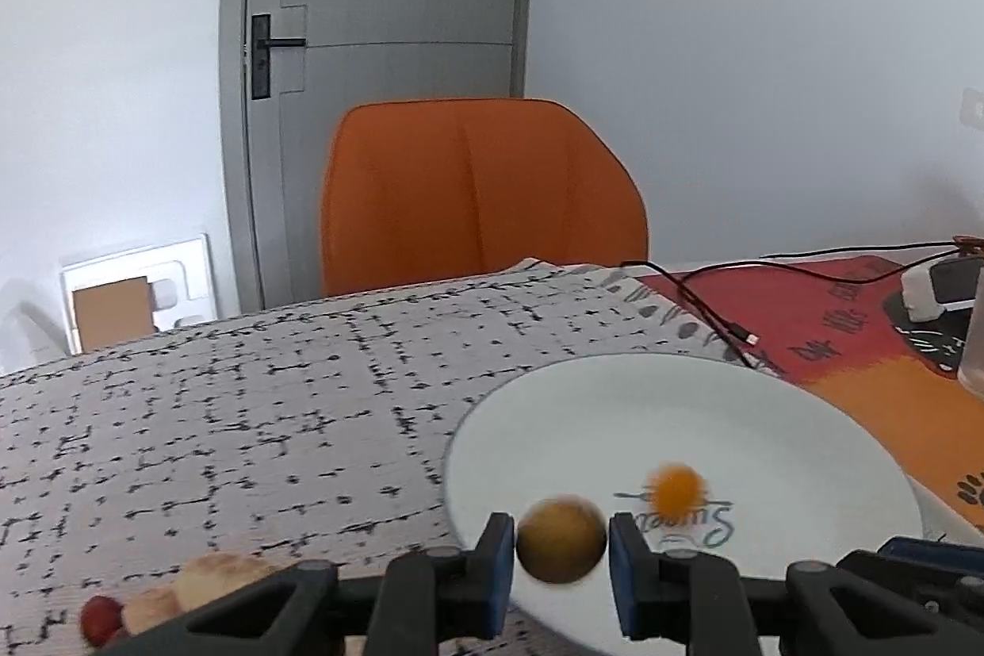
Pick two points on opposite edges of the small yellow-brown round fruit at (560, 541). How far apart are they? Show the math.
Real size ≈ 2.1 cm
Opposite edges: (560, 498), (560, 584)
Apparent size = 584 - 498 = 86 px
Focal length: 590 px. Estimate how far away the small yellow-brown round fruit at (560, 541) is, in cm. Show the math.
Depth = focal length × real size / apparent size = 590 × 2.1 / 86 = 14.4 cm
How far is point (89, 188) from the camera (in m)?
1.128
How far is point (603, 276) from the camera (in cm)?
54.4
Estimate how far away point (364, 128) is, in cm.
65.9
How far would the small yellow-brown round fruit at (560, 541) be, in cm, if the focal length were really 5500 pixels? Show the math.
Depth = focal length × real size / apparent size = 5500 × 2.1 / 86 = 134.3 cm
